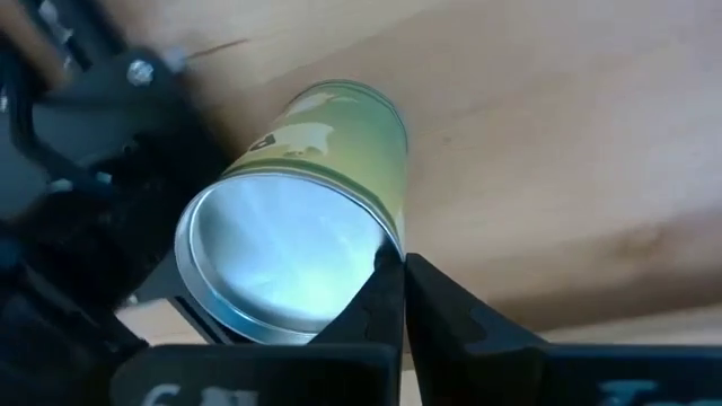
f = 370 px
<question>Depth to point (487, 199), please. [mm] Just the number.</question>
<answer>201</answer>
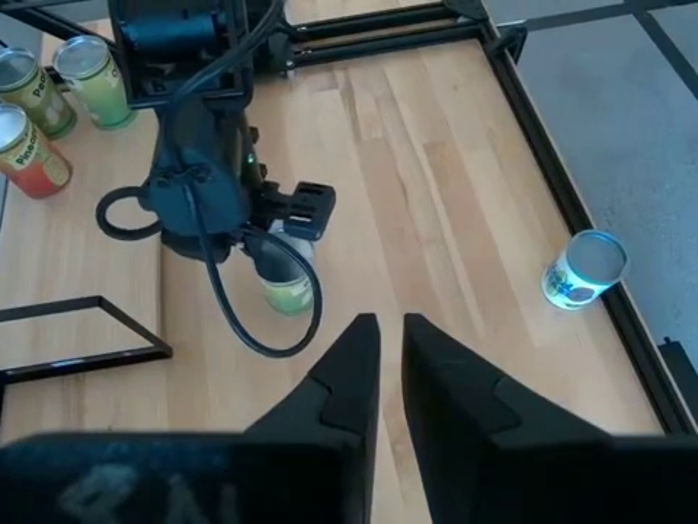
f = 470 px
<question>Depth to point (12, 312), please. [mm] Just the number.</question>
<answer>380</answer>
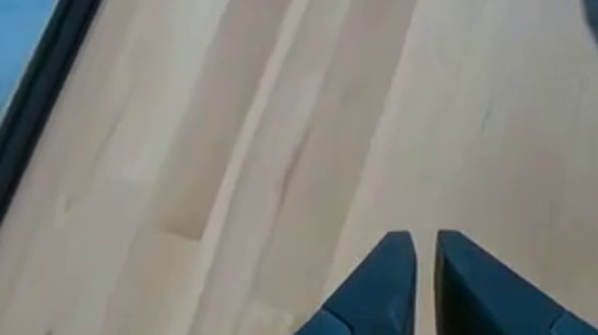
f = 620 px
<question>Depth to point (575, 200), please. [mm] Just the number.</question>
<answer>421</answer>
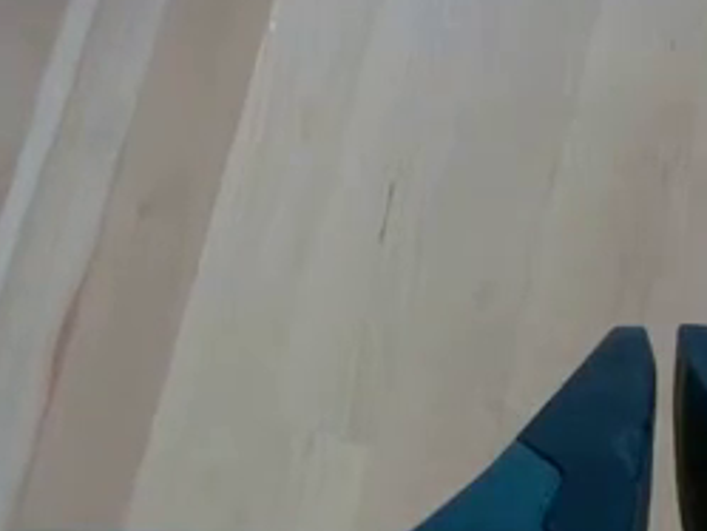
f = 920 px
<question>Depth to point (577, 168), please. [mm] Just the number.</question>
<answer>368</answer>
